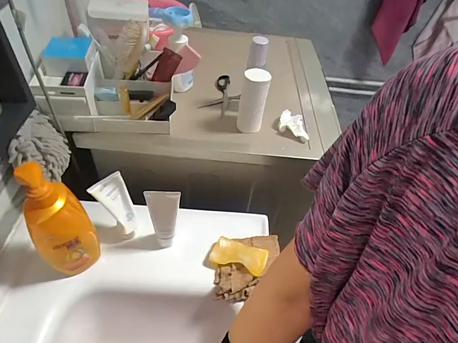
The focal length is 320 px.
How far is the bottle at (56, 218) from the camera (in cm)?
49.1
